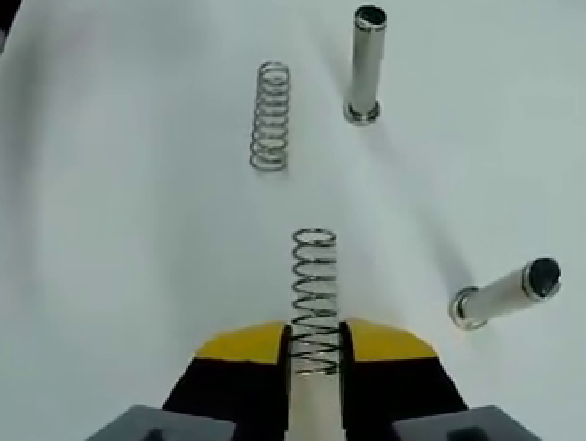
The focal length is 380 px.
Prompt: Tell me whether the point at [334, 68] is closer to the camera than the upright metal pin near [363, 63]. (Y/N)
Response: N.

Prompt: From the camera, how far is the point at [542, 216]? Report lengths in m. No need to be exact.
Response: I'd estimate 0.14 m.

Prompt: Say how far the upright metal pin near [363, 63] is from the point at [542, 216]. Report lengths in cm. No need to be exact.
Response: About 10 cm.

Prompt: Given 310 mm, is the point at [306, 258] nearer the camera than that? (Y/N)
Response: Y.

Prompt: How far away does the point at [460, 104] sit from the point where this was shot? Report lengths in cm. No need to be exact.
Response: 16 cm, roughly.

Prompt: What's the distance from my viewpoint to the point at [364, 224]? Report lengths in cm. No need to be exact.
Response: The depth is 15 cm.

